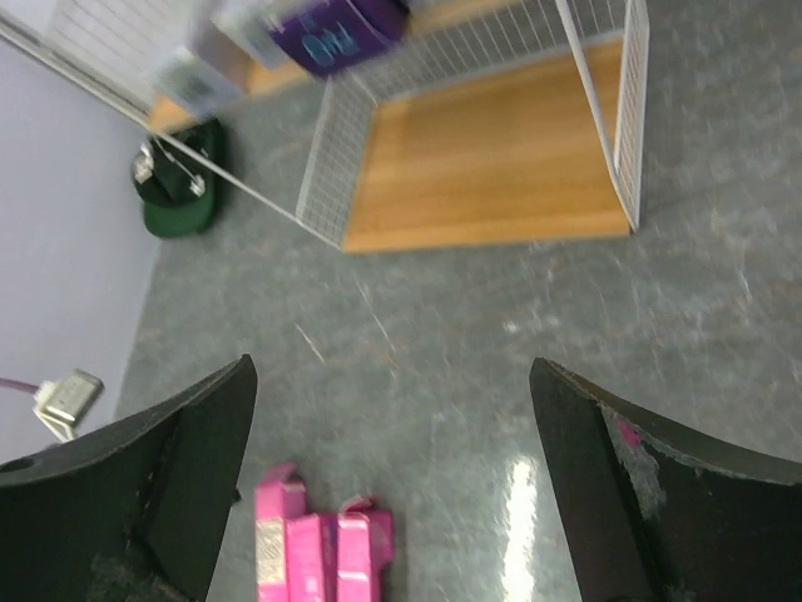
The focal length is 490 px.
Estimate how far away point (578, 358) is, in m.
0.38
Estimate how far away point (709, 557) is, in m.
0.07
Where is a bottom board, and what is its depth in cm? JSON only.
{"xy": [485, 159], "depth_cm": 46.9}
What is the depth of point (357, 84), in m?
0.59
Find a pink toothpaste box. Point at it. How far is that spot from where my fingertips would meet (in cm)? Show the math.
Where the fingertips would meet: pixel (392, 370), depth ≈ 14.9 cm
Pink toothpaste box: pixel (364, 526), depth ≈ 39.5 cm
Forward = object depth - fingertip depth = 39.5 - 14.9 = 24.6 cm
Right of the fingertips ≈ -2.6 cm
Down from the fingertips ≈ 16.0 cm
Total distance = √(forward² + right² + down²) = √(24.6² + (-2.6)² + 16.0²) = 29.5 cm
